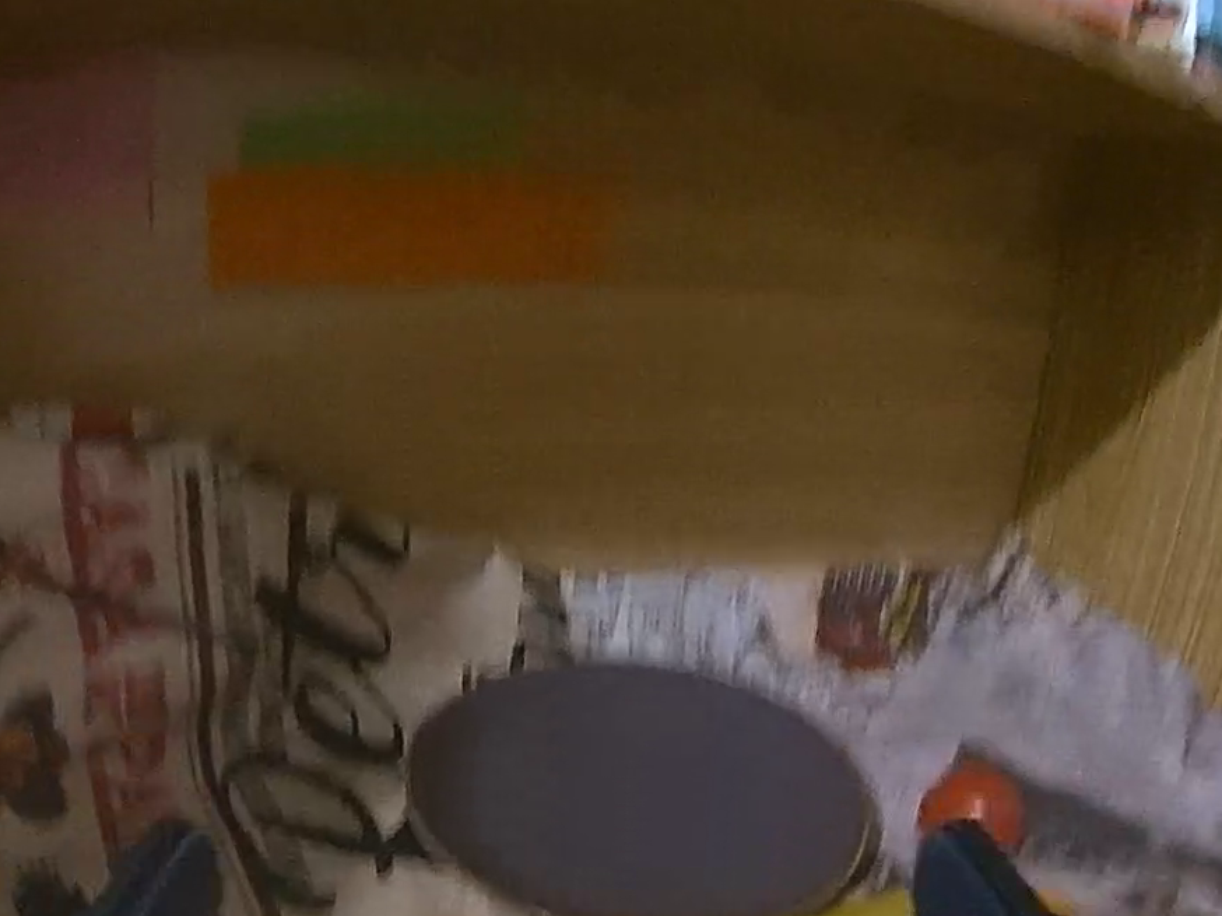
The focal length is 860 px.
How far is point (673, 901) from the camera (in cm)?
29.6
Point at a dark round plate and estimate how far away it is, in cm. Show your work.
Pixel: (627, 802)
Edge pixels: (409, 779), (870, 826)
Size in the image = sqrt((870 - 409)**2 + (826 - 779)**2) = 463 px
Actual size ~ 18.9 cm
Depth = focal length * actual size / size in the image = 860 * 18.9 / 463 = 35.1 cm
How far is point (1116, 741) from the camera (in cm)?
42.0
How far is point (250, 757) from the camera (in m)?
0.36
